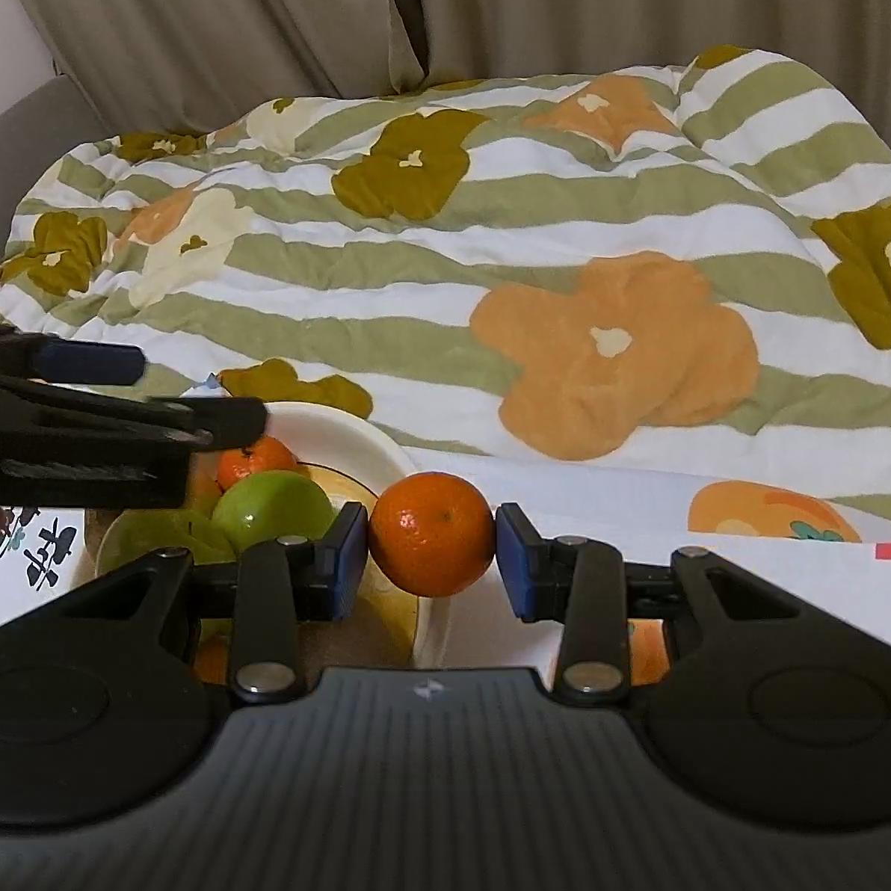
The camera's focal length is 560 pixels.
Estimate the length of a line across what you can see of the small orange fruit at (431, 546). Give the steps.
Physical size ~ 3.2 cm
Endpoints: (431, 472), (431, 596)
Size in pixels = 596 - 472 = 124 px
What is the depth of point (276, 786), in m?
0.040
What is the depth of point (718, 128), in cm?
70.5
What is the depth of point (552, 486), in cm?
25.7
